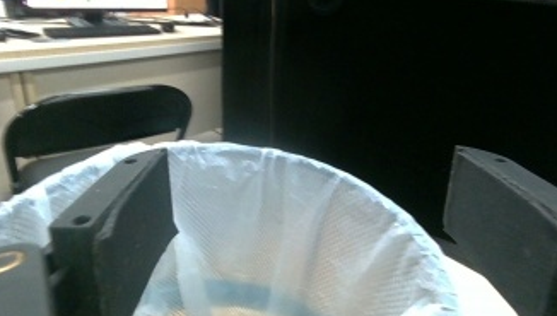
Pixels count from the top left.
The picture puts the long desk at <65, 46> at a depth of one hundred twenty-seven centimetres.
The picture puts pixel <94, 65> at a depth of one hundred thirty-five centimetres.
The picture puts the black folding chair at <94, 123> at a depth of eighty-nine centimetres.
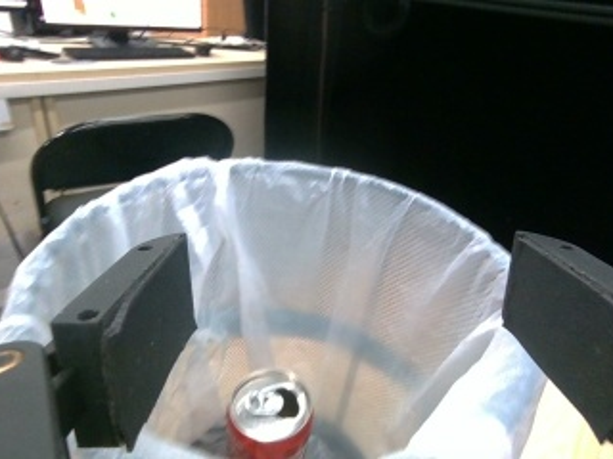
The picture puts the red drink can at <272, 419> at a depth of twenty-seven centimetres.
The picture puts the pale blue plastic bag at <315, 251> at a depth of thirty-two centimetres.
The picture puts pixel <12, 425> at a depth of five centimetres.
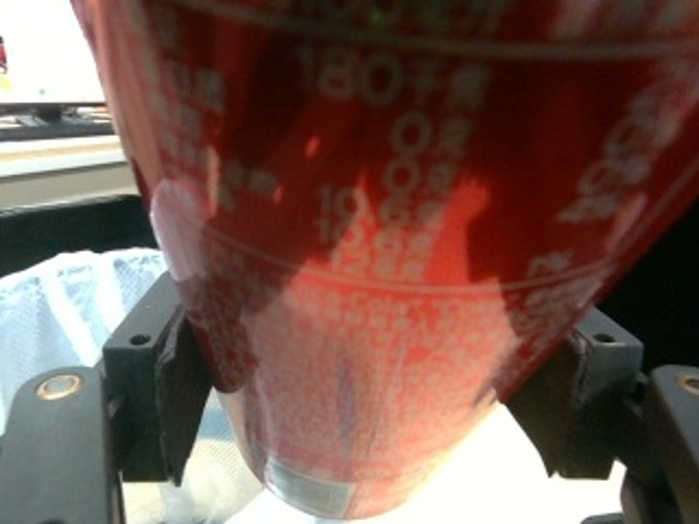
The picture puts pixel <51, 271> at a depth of twenty-eight centimetres.
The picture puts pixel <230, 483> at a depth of thirty-eight centimetres.
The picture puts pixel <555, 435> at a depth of eight centimetres.
